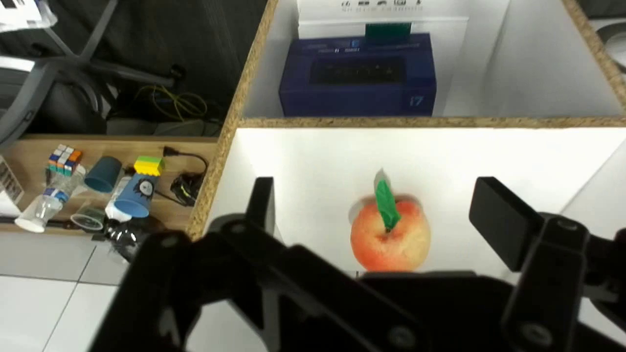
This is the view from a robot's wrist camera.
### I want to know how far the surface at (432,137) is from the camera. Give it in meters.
I'd estimate 0.254 meters.

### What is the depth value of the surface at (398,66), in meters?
It's 0.377 meters away.

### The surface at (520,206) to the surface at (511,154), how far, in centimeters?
Looks like 14.4 centimeters.

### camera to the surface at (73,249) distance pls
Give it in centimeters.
149.9 centimeters, roughly.

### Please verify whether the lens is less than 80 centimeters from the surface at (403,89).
yes

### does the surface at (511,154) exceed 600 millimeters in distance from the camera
no

